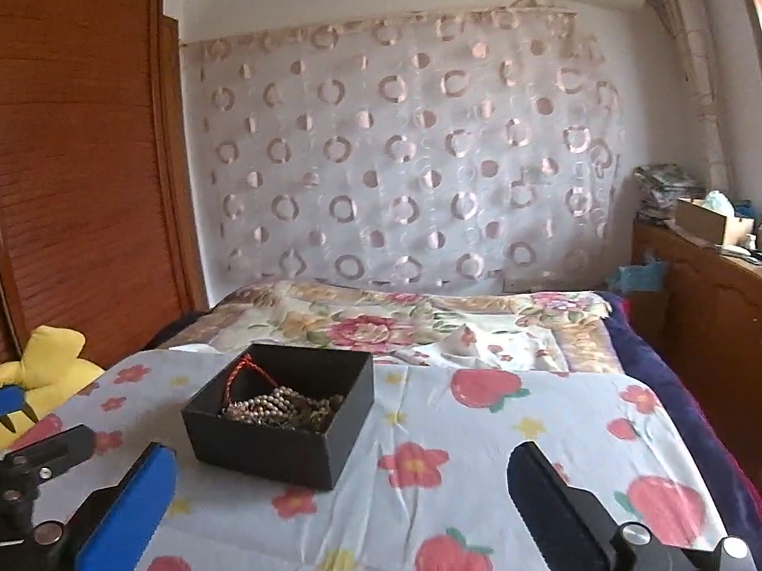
Input: Which vertical line of a 3x3 composition grid lies closer to the wooden wardrobe at pixel [68, 222]: left or right?
Output: left
Input: If the image is covered over from the top downward, is the wooden wardrobe at pixel [68, 222] hidden before the yellow plush at pixel [50, 369]?
Output: yes
Input: The wooden wardrobe at pixel [68, 222] would linger in the frame longest under a pan in which direction, right or left?
Output: left
